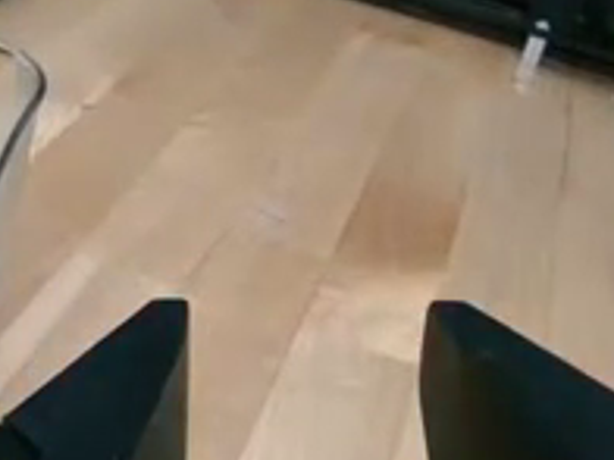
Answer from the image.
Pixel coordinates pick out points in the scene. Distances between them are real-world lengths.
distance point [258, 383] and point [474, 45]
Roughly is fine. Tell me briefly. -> Approximately 39 cm.
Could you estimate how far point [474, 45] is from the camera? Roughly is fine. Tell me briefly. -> It's 68 cm away.
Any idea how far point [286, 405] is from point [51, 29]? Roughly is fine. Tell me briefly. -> Roughly 30 cm in a straight line.
